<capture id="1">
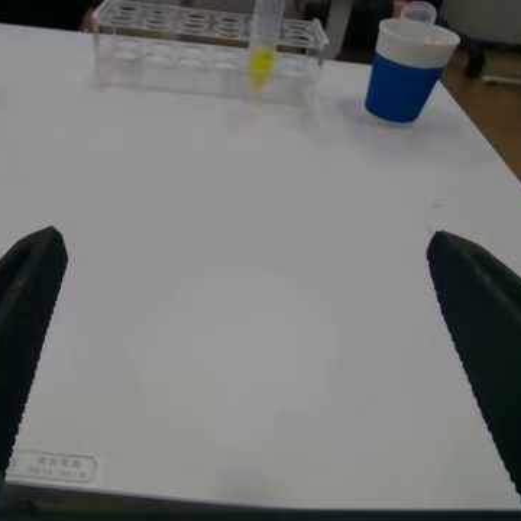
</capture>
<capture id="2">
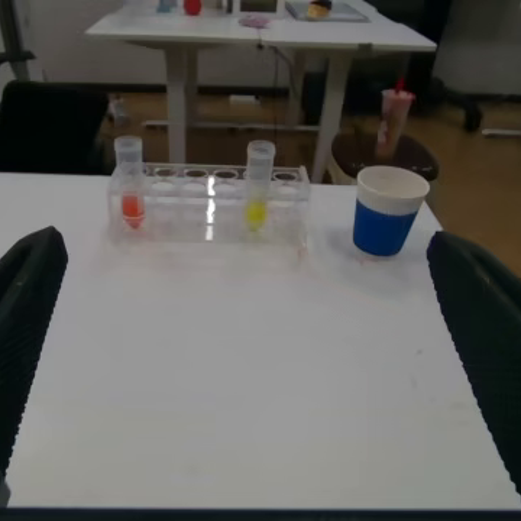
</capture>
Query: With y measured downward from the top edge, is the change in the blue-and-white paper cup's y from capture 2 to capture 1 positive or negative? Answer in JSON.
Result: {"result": "negative"}
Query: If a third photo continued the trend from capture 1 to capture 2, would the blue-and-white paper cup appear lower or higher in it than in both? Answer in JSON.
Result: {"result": "lower"}
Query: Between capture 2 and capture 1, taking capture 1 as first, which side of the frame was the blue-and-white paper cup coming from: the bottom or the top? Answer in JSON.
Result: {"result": "the top"}
